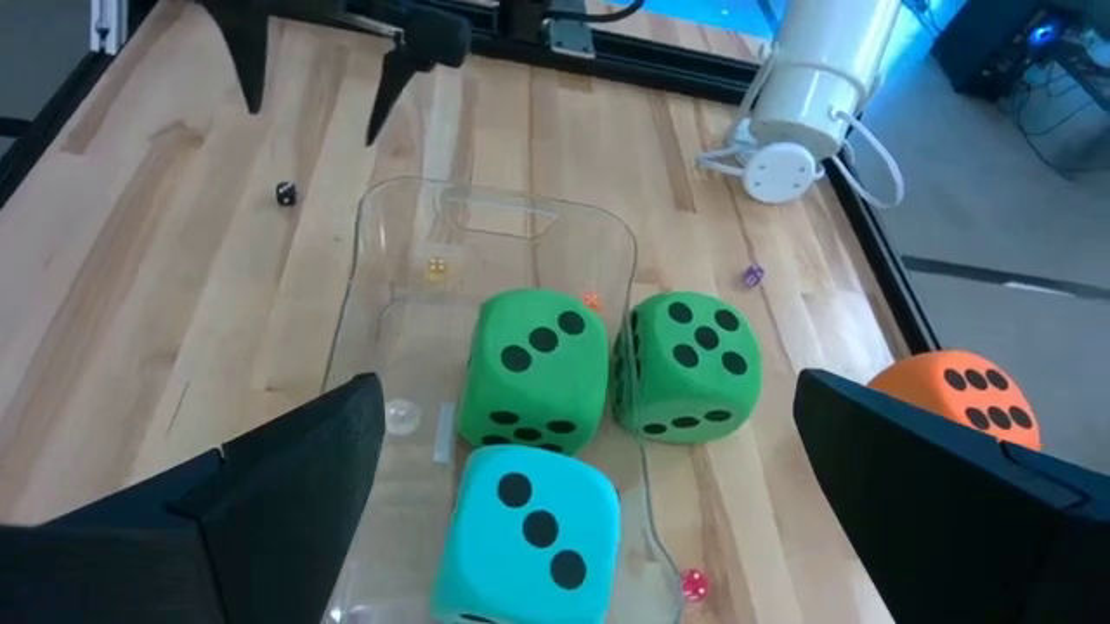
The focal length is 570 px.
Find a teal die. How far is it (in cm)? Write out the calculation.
Position in the image: (533, 534)
Opposite edges: (448, 534), (618, 534)
Size in the image = 618 - 448 = 170 px
Real size ≈ 7.9 cm
Depth = focal length · real size / size in the image = 570 · 7.9 / 170 = 26.5 cm
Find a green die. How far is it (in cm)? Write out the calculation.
Position in the image: (533, 392)
Opposite edges: (471, 363), (606, 376)
Size in the image = √((606 - 471)² + (376 - 363)²) = 136 px
Real size ≈ 7.6 cm
Depth = focal length · real size / size in the image = 570 · 7.6 / 136 = 31.9 cm
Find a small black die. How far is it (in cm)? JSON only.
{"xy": [287, 189], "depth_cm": 43.6}
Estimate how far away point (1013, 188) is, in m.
2.630
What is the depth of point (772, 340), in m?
0.478
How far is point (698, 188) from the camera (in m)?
0.576
